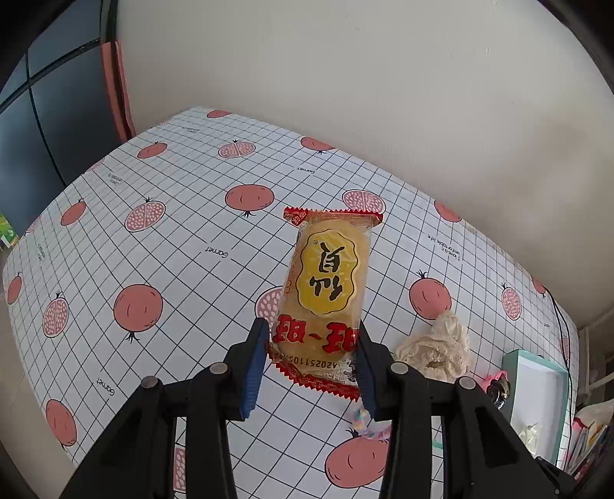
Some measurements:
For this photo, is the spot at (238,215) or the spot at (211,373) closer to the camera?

the spot at (211,373)

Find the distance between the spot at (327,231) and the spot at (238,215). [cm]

around 22.5 centimetres

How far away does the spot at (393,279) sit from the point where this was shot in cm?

around 29.0 centimetres

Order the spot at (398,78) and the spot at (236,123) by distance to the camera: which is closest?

the spot at (398,78)

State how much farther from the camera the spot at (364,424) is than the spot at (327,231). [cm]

around 7.0 centimetres

